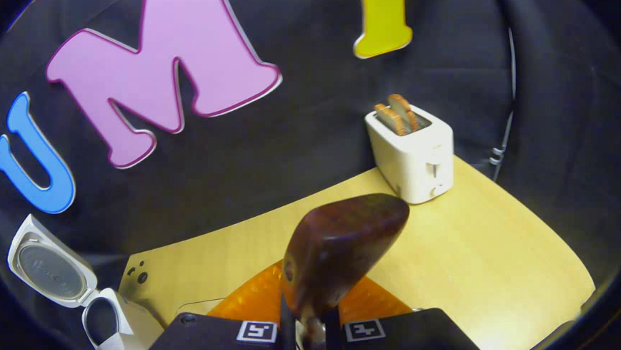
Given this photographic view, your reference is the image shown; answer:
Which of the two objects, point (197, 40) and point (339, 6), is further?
point (339, 6)

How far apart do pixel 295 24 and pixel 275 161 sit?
12.17 inches

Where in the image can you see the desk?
(507, 270)

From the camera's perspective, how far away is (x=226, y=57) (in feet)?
0.939

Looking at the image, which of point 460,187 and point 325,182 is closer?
point 460,187

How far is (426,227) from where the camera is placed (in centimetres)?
40.4

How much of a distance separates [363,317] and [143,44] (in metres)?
0.402

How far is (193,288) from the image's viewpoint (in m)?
0.445

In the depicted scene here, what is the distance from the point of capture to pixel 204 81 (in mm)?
300

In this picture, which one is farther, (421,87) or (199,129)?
(421,87)

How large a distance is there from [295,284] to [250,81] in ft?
1.129

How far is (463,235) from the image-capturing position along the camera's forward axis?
0.352 meters

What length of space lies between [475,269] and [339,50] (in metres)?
0.498

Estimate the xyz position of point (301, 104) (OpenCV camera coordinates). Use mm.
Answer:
(-17, -148, 409)

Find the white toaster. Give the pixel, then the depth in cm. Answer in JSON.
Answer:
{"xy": [414, 159], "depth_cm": 37.9}

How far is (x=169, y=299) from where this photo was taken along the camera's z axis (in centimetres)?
42.4

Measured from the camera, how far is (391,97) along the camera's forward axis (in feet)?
1.537

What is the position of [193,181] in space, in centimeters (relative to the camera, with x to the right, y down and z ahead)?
(-24.4, 1.8, 44.0)

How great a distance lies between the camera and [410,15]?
337mm
